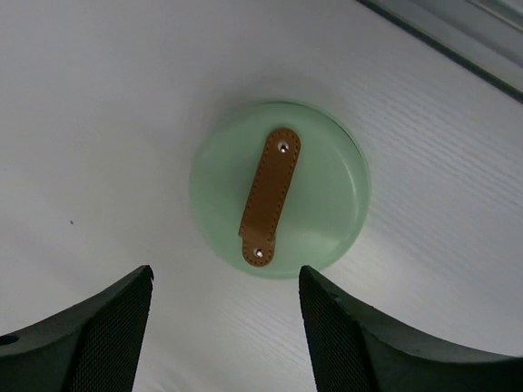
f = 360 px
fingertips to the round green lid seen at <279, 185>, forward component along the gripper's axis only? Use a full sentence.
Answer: Measured along the approach axis, the fingertips are short of the round green lid seen at <279, 185> by 60 millimetres.
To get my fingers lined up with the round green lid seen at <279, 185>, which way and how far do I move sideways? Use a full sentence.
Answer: The arm's lateral step to align the jaws with the round green lid seen at <279, 185> is 30 millimetres right.
